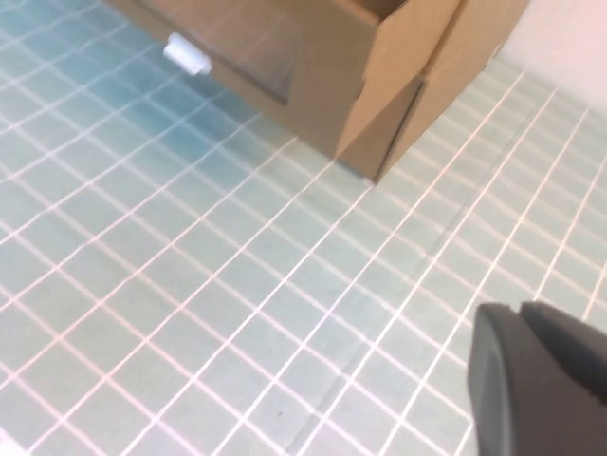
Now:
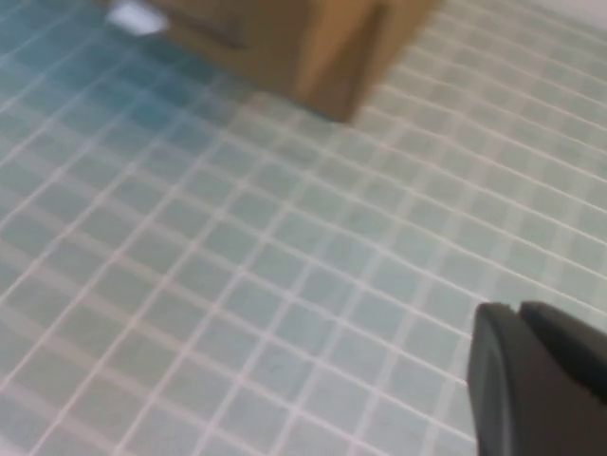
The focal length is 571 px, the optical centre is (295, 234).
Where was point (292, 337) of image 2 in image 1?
[298, 386]
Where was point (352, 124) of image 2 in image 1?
[379, 184]
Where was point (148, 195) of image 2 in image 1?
[175, 219]
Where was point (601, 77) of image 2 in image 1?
out of view
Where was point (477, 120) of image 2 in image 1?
[499, 200]
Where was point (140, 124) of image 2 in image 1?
[177, 148]
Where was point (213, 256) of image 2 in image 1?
[231, 290]
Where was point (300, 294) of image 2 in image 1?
[311, 345]
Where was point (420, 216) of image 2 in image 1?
[436, 284]
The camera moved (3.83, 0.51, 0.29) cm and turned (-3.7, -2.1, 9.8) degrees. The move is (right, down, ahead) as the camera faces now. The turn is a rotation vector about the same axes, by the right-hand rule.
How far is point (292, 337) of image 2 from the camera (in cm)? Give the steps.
Same point in image 1: (298, 386)
Lens distortion: small
With the camera's turn undone = (298, 386) rotated by (3.7, 2.1, -9.8) degrees = (341, 343)
Disparity in x = 341 - 292 = 49 px
Pixels from centre = 341 - 295 = 46 px
Depth = (focal length × move right - pixels from centre × move ahead) / disparity = (571 × 3.83 - 46 × 0.29) / 49 = (2186.93 - 13.34) / 49 = 2173.59 / 49 = 44.4 cm
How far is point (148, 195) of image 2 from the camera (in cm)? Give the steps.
Same point in image 1: (175, 219)
Lens distortion: small
With the camera's turn undone = (175, 219) rotated by (3.7, 2.1, -9.8) degrees = (192, 201)
Disparity in x = 192 - 148 = 44 px
Pixels from centre = 192 - 295 = -103 px
Depth = (focal length × move right - pixels from centre × move ahead) / disparity = (571 × 3.83 - (-103) × 0.29) / 44 = (2186.93 - (-29.87)) / 44 = 2216.8 / 44 = 50.4 cm
